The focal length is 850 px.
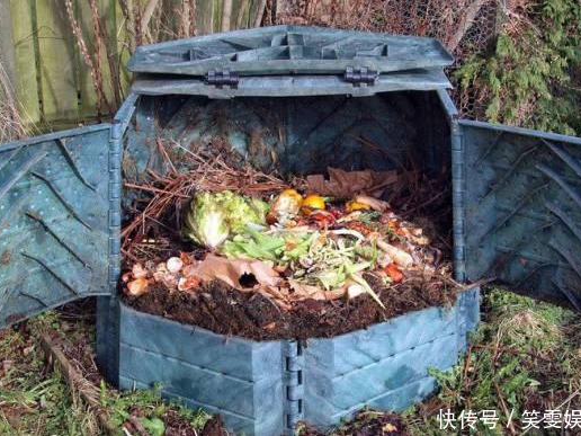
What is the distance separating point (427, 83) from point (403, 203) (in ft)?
3.25

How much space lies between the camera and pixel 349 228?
463cm

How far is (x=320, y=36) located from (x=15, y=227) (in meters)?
2.18

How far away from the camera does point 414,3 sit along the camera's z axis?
21.1ft

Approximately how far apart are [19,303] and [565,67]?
4.72 m

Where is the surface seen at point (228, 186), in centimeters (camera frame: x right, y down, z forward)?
(-38, -19, 517)

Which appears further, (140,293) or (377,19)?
(377,19)

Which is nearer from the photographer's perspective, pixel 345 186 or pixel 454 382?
pixel 454 382

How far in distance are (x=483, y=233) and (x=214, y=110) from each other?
1.87m

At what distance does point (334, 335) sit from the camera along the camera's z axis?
12.8 feet

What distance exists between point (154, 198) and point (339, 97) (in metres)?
1.34

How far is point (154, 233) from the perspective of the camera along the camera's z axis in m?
4.83

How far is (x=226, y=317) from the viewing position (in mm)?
3936

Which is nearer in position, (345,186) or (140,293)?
(140,293)

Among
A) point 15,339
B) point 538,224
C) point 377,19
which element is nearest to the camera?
point 538,224

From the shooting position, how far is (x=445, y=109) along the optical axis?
4.30 metres

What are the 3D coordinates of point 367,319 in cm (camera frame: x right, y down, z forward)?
(36, 48, 398)

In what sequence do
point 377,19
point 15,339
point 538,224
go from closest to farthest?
point 538,224
point 15,339
point 377,19

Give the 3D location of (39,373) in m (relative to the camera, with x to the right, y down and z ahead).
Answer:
(-1.36, 0.84, 4.60)

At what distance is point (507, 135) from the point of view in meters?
4.00

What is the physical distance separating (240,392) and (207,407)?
233 millimetres

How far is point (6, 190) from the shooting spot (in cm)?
365

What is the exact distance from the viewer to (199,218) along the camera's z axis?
4558mm
